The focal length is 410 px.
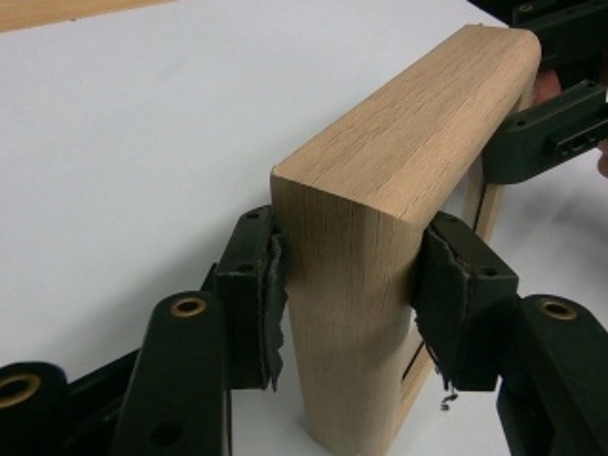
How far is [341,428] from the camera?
0.13 meters

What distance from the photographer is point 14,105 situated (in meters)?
0.23

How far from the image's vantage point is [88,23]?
0.28 metres

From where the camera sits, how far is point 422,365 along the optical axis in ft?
0.58

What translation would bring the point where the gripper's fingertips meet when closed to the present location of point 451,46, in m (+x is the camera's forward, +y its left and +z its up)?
(0.030, -0.041, 0.071)

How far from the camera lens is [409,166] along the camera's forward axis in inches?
3.27

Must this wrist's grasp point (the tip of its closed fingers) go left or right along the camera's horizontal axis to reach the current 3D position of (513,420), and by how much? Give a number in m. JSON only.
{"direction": "right", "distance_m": 0.022}

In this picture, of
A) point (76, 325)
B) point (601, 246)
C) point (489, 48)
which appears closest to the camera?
point (489, 48)

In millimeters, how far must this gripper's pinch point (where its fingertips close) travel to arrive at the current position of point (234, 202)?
120

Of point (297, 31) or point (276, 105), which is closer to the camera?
point (276, 105)

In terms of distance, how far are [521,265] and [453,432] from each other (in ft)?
0.38

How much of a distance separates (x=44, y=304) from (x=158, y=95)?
14.5 centimetres

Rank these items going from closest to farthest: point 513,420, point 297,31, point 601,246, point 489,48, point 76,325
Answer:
point 513,420 < point 489,48 < point 76,325 < point 601,246 < point 297,31

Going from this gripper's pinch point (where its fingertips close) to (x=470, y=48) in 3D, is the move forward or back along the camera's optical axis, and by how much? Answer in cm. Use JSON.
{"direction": "forward", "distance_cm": 2.7}

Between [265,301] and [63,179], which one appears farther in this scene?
[63,179]

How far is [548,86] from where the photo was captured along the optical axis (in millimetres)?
185

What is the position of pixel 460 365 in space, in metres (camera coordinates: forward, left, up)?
(0.072, -0.028, -0.024)

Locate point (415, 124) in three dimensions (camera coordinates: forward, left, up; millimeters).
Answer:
(94, -25, 24)

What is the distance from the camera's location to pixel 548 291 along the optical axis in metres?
0.23

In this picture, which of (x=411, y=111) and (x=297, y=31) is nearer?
(x=411, y=111)

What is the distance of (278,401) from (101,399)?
11.2 centimetres

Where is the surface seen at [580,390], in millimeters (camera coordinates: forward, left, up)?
(51, -35, -20)

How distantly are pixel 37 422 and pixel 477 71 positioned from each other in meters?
0.13

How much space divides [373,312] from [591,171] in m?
0.33

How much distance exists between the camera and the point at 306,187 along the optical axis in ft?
0.26

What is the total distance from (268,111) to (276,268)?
210mm

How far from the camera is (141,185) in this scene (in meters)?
0.21
